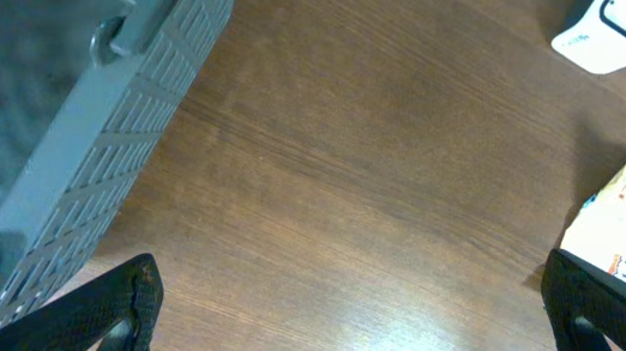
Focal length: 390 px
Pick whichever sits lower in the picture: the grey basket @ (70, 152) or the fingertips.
The fingertips are lower in the picture.
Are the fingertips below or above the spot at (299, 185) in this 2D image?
The fingertips appear below the spot at (299, 185) in the 2D image.
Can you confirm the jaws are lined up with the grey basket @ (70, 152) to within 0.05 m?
Nope.
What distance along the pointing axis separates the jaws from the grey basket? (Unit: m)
That'd be 0.059 m.
